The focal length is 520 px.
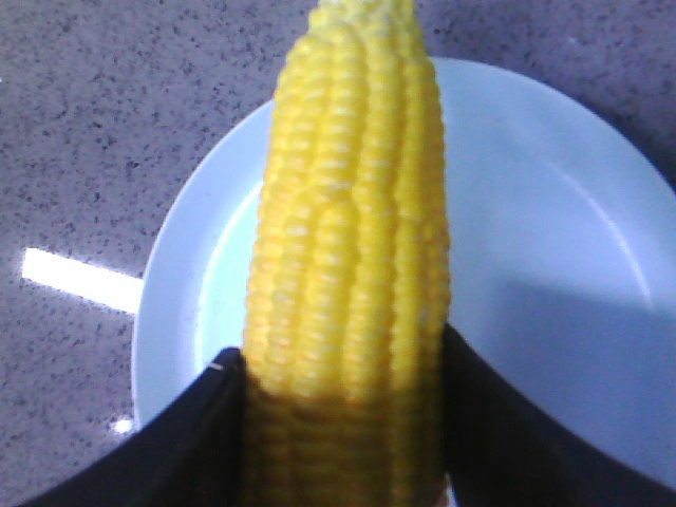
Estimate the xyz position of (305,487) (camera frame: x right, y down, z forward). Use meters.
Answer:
(-0.005, 0.042, 0.089)

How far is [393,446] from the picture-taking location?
0.082 meters

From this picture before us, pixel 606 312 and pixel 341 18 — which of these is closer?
pixel 341 18

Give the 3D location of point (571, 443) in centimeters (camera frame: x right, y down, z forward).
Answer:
(3.2, 2.8, 7.2)

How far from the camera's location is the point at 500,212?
157 mm

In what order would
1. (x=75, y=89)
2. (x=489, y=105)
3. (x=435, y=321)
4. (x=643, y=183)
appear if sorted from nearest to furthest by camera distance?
1. (x=435, y=321)
2. (x=643, y=183)
3. (x=489, y=105)
4. (x=75, y=89)

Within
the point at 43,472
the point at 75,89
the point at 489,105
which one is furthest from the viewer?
the point at 75,89

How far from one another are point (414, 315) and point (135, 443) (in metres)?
0.050

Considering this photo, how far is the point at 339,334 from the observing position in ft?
0.303

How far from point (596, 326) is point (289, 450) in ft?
0.351

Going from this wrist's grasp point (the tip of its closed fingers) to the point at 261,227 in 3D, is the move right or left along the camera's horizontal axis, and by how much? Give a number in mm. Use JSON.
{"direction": "left", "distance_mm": 18}

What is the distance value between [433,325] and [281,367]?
1.16 inches

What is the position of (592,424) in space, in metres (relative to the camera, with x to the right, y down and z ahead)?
(0.071, 0.050, 0.145)

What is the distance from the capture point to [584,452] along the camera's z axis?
0.228 ft

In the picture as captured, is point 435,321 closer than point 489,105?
Yes

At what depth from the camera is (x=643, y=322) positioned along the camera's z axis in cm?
14.0

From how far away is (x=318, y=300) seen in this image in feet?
0.308

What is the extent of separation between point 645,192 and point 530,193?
2.9 centimetres

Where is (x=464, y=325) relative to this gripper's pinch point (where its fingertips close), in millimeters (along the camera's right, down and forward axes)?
(37, -6, 44)

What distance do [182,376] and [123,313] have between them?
0.051 metres

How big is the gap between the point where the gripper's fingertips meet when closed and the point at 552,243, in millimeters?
73

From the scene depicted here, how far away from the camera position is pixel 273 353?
0.314 feet

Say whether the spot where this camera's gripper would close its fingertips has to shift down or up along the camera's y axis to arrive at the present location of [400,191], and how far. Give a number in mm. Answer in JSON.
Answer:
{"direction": "up", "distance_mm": 41}

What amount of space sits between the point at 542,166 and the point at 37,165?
23.6cm

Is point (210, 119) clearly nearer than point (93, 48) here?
Yes

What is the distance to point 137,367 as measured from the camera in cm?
19.2

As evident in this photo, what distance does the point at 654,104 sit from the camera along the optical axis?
0.482 feet
